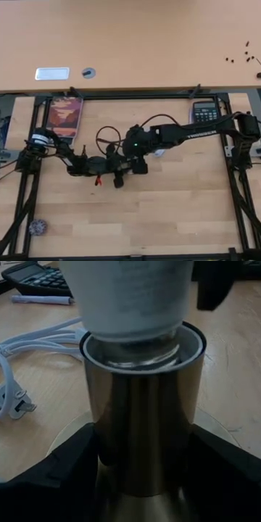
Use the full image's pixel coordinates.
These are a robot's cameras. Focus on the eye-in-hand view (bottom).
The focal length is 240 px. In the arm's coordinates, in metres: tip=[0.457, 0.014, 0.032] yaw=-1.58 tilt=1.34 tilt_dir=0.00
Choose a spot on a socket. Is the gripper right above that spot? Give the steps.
Socket: pixel (144, 406)
Spot straight below the gripper: (140, 474)
Error right in the image ≈ -0.001 m
Error up in the image ≈ -0.022 m (as if seen from straight overhead; perspective puts the point's pixel above the landing spot)
Image right, in the arm's axes = (cos(yaw), sin(yaw)) = (cos(-1.58), sin(-1.58)) = (-0.009, -1.000)
Image up, in the arm's axes = (-sin(yaw), cos(yaw)) = (1.000, -0.009)
Move = error right * image right + error up * image up = -0.001 * (-0.009, -1.000) + (-0.022) * (1.000, -0.009) = (-0.022, 0.001) m
Target = tip + move = (0.457, 0.014) + (-0.022, 0.001) = (0.435, 0.015) m
Length of the move = sqrt((-0.022)^2 + 0.001^2) = 0.022 m
Lined up (within 0.02 m)? 0.022 >= 0.02, so no
